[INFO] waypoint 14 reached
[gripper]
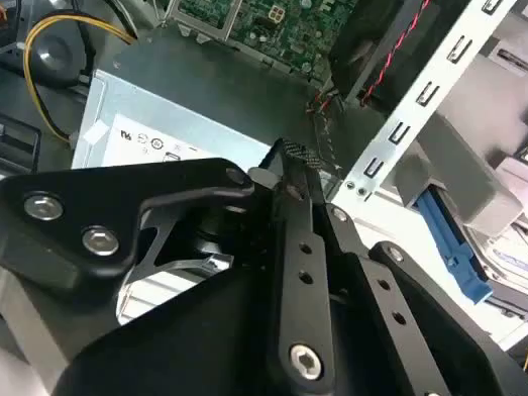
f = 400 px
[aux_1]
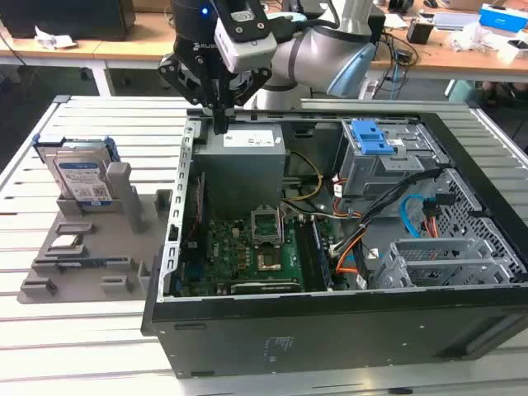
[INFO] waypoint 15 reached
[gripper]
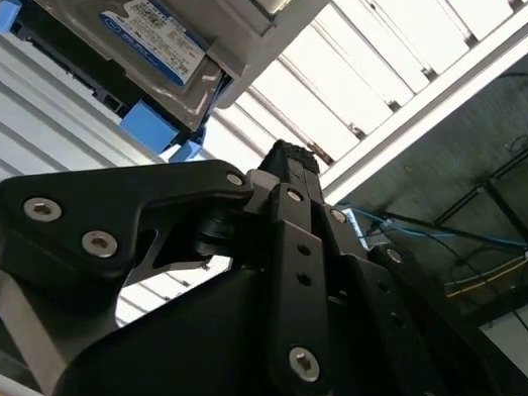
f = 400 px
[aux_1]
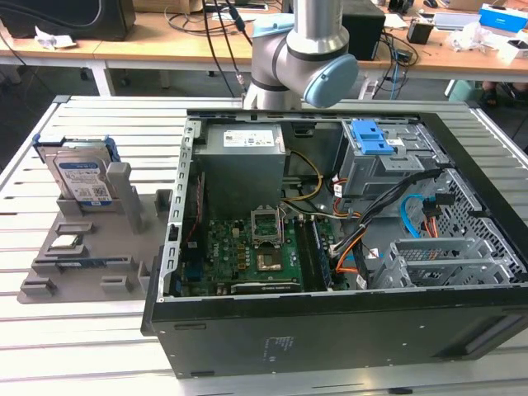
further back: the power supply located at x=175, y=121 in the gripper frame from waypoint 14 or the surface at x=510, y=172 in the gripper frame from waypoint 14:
the surface at x=510, y=172 in the gripper frame from waypoint 14
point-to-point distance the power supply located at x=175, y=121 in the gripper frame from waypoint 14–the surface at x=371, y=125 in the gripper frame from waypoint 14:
102 mm
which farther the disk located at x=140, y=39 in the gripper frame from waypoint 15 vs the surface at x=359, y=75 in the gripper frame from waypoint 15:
the surface at x=359, y=75 in the gripper frame from waypoint 15
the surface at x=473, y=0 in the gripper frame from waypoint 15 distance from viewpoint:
312 mm
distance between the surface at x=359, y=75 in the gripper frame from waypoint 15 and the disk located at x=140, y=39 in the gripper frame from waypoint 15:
195 mm
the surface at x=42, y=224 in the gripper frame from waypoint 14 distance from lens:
69 mm
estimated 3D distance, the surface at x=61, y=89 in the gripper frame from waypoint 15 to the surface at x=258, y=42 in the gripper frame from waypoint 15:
192 mm
